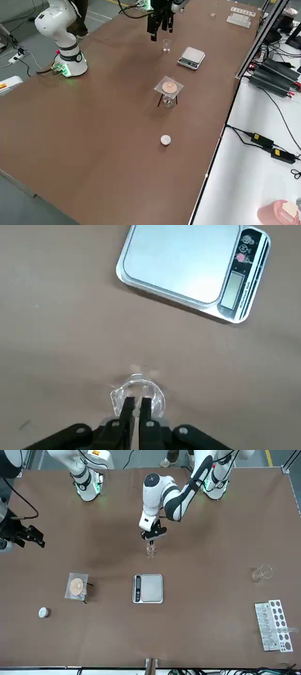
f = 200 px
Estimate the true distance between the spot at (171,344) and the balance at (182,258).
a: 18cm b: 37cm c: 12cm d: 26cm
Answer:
c
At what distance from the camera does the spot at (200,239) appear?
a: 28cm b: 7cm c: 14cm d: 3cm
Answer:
a
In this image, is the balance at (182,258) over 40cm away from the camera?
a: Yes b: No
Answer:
b
